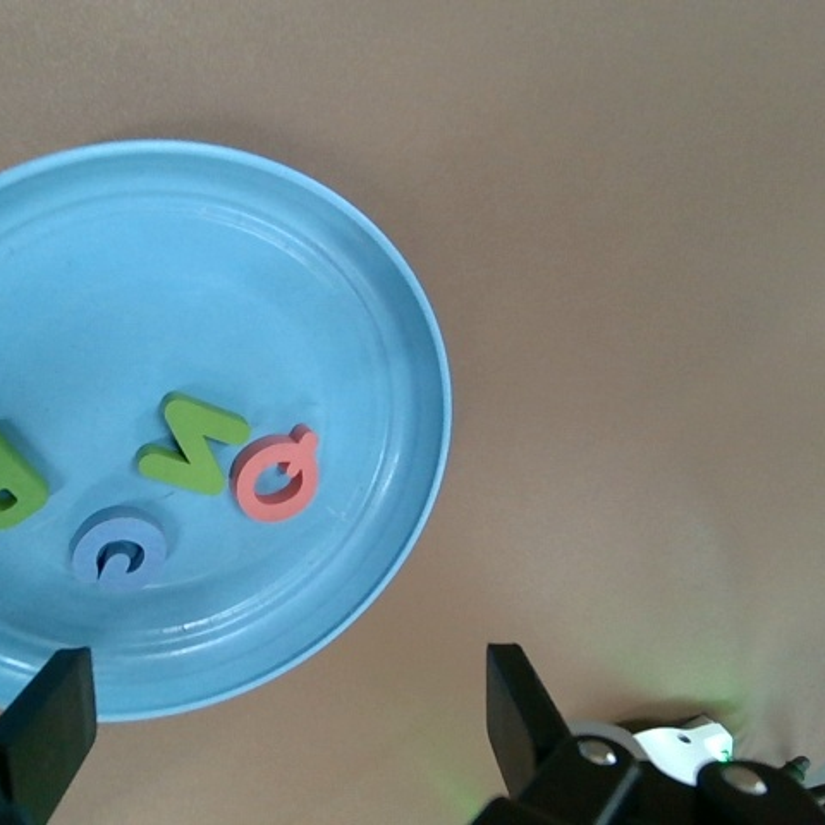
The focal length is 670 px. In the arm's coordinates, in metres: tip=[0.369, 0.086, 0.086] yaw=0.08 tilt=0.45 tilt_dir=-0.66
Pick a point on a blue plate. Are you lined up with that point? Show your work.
Blue plate: at (107, 279)
Where the gripper would land: (221, 494)
Offset right in the image ≈ -0.029 m
Offset up in the image ≈ 0.078 m
Image right, in the arm's axes = (cos(yaw), sin(yaw)) = (cos(0.08), sin(0.08)) = (0.997, 0.080)
Image up, in the arm's axes = (-sin(yaw), cos(yaw)) = (-0.080, 0.997)
Move = offset right · image right + offset up · image up = -0.029 · (0.997, 0.080) + 0.078 · (-0.080, 0.997) = (-0.035, 0.075) m
Target = tip + move = (0.369, 0.086) + (-0.035, 0.075) = (0.334, 0.161) m
Distance to move = √((-0.035)² + 0.075²) = 0.083 m
Lined up (within 0.02 m)? 0.083 ≥ 0.02, so no
